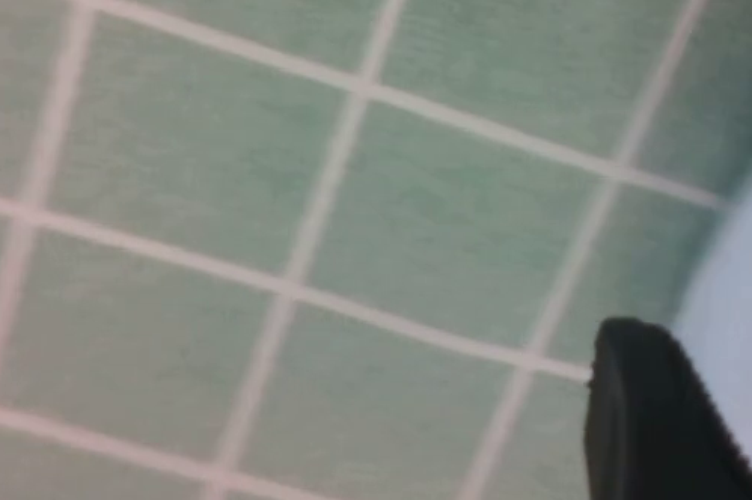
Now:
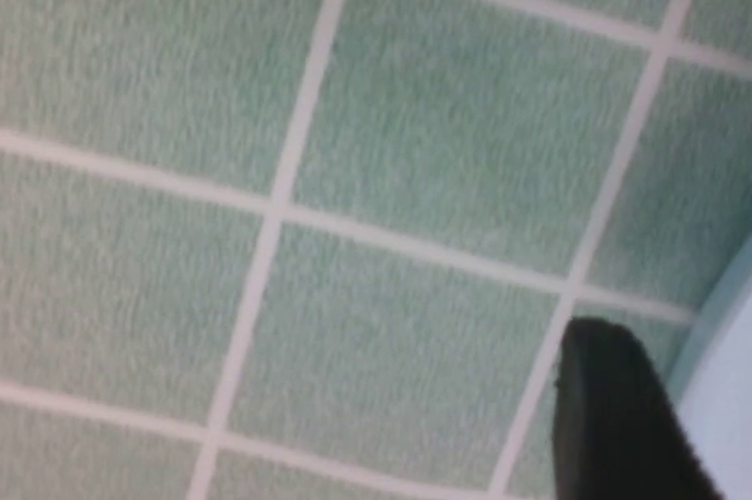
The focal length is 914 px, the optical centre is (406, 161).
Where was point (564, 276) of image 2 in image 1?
[612, 159]
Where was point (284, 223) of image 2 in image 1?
[369, 100]
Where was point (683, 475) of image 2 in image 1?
on the gripper
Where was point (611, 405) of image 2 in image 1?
on the gripper
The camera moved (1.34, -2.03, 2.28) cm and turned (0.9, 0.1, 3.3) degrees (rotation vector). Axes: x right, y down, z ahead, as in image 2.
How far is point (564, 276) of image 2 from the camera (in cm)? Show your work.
In image 1: (612, 159)
Lens distortion: small
With the camera's turn undone = (612, 159) rotated by (-0.9, -0.1, -3.3) degrees = (610, 162)
Disparity in y = 162 − 276 = -114 px
Pixels from centre = 162 − 161 = 1 px
Depth = (focal length × move down − pixels from centre × move ahead) ÷ disparity = (914 × (-2.03) − 1 × 2.28) ÷ (-114) = (-1855.42 − 2.28) ÷ (-114) = -1857.7 ÷ (-114) = 16.3 cm
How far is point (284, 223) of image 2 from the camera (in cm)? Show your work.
In image 1: (369, 100)
Lens distortion: small
With the camera's turn undone = (369, 100) rotated by (-0.9, -0.1, -3.3) degrees = (364, 117)
Disparity in y = 117 − 223 = -106 px
Pixels from centre = 117 − 161 = -44 px
Depth = (focal length × move down − pixels from centre × move ahead) ÷ disparity = (914 × (-2.03) − (-44) × 2.28) ÷ (-106) = (-1855.42 − (-100.32)) ÷ (-106) = -1755.1 ÷ (-106) = 16.6 cm
